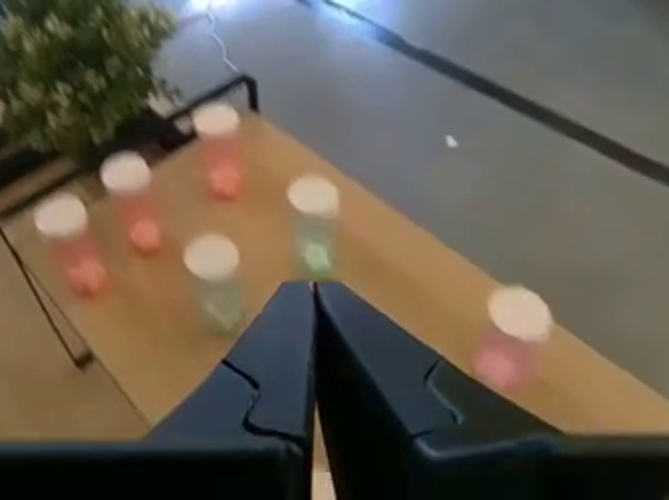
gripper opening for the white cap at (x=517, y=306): 26 mm
